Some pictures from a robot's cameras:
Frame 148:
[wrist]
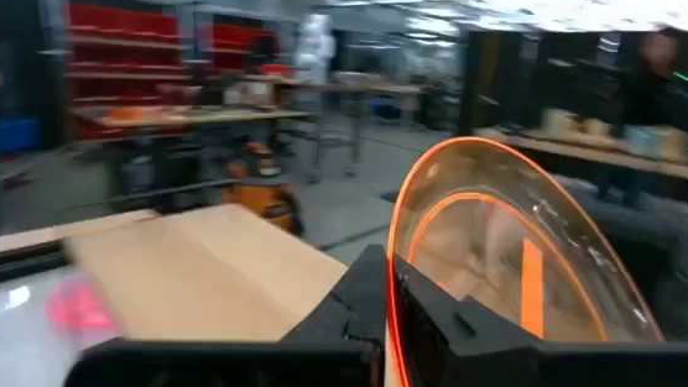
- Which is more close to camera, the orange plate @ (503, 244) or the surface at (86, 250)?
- That would be the orange plate @ (503, 244).
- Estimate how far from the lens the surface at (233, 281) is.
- The camera is 0.3 m from the surface at (233, 281).
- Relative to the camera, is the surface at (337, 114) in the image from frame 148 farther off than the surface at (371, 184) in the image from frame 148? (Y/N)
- Y
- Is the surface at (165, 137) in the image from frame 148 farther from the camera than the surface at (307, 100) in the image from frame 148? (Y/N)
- N
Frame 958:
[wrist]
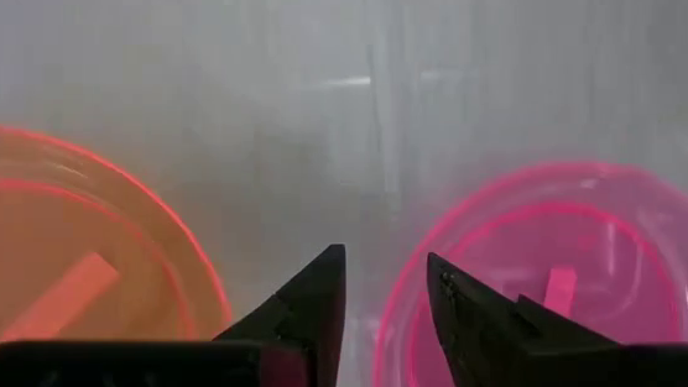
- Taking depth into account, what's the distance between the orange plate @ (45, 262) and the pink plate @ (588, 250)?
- 0.2 m or so.
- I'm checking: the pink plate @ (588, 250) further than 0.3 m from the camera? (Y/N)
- N
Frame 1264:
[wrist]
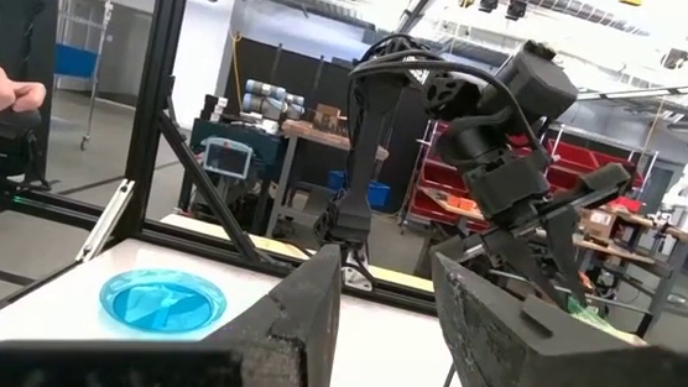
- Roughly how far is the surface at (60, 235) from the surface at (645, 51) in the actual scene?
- Just about 5.6 m.
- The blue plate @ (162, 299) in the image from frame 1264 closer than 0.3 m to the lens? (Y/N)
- N
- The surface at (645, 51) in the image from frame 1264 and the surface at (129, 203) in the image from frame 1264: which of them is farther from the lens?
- The surface at (645, 51) in the image from frame 1264 is deeper.
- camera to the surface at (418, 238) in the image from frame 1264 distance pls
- Around 4.1 m.
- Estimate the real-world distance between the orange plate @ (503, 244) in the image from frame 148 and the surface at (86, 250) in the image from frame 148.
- Close to 0.3 m.
